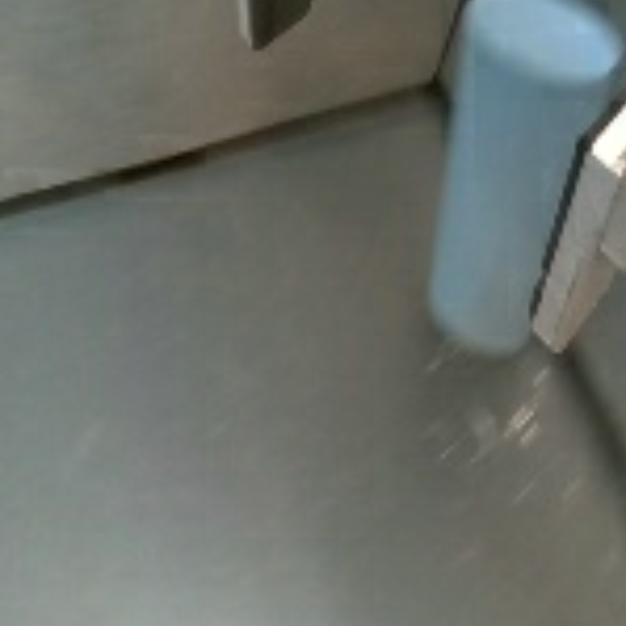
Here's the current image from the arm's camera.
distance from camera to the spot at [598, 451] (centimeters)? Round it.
Seen from the camera, the spot at [598, 451] lies at a depth of 23 cm.

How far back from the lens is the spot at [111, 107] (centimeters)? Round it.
The estimated depth of the spot at [111, 107] from the camera is 28 cm.

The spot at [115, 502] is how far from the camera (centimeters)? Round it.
The spot at [115, 502] appears at a camera distance of 23 cm.

